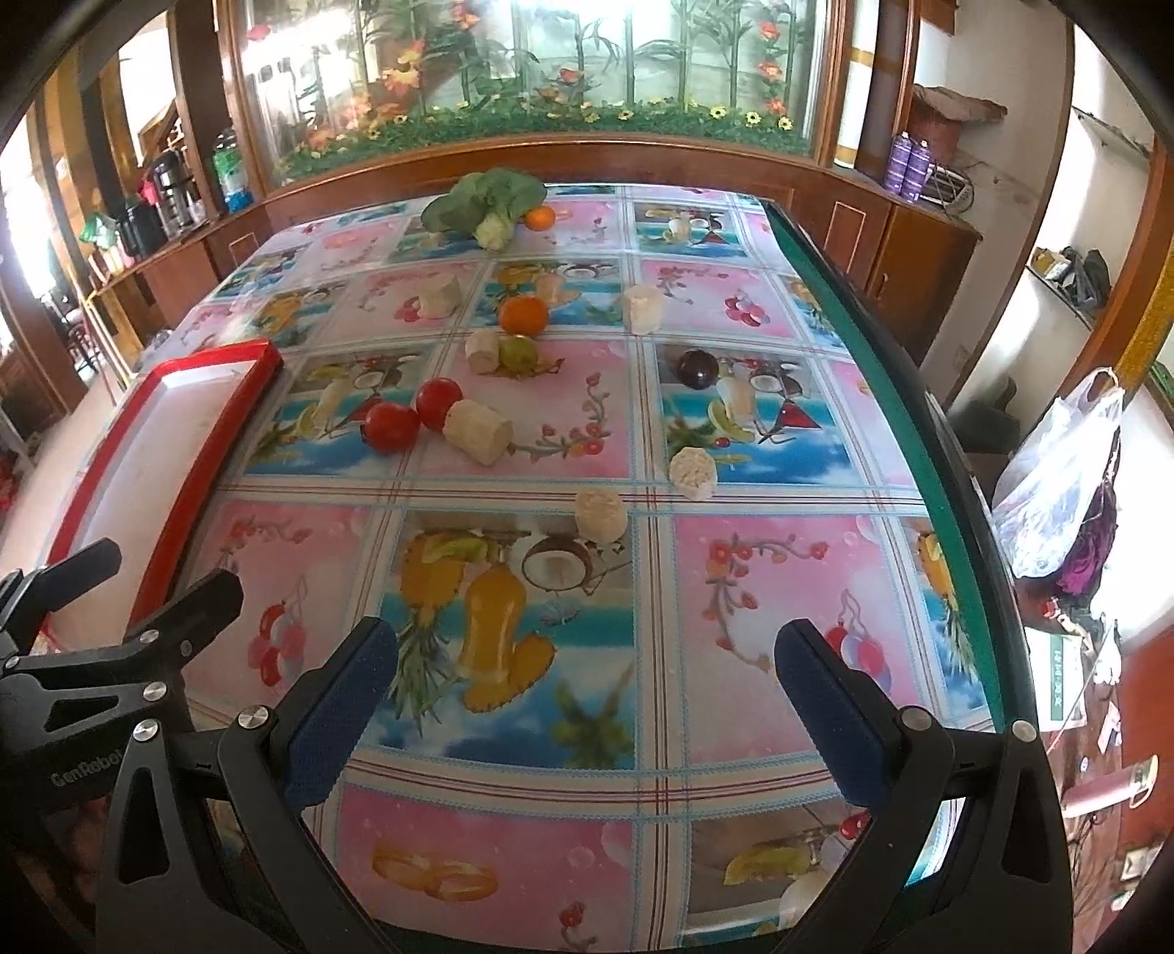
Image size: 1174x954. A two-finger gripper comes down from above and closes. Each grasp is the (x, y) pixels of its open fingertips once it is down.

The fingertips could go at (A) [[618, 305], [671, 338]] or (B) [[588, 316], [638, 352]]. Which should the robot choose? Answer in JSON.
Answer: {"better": "A", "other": "slips"}

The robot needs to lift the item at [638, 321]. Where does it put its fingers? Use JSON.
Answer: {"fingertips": [[610, 319], [673, 325]]}

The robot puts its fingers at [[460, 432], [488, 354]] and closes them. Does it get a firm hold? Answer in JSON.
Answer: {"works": false, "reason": "finger_hits_object"}

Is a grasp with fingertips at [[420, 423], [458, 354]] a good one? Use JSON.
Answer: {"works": false, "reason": "finger_hits_object"}

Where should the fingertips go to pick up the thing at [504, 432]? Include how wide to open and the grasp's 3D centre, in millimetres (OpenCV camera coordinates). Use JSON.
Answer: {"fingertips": [[457, 478], [481, 391]], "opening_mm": 72, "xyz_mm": [-66, -35, 259]}

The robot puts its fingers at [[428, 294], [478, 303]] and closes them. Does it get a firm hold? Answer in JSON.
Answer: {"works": true}

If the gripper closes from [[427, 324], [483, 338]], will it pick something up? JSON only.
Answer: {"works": false, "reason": "misses"}

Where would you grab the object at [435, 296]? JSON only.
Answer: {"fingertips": [[414, 313], [472, 299]]}

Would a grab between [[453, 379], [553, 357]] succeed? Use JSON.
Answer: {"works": true}

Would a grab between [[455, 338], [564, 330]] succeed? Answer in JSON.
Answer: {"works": false, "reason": "misses"}

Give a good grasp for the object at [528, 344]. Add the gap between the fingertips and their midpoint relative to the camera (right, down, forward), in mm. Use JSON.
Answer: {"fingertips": [[445, 379], [560, 354]], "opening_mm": 81, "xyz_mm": [-55, -85, 298]}

